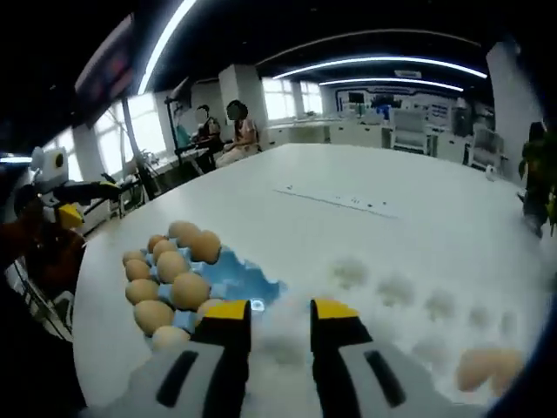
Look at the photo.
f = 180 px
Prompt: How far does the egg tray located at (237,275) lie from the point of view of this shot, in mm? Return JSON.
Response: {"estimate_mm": 192}

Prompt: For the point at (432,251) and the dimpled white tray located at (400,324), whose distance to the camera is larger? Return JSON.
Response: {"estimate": "point at (432,251)"}

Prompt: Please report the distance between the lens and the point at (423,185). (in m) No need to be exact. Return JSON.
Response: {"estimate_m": 0.35}

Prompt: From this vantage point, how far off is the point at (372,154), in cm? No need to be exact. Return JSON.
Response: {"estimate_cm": 63}

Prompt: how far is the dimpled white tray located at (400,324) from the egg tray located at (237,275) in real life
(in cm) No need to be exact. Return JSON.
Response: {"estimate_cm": 17}

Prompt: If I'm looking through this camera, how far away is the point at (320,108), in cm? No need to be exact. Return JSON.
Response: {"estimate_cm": 598}

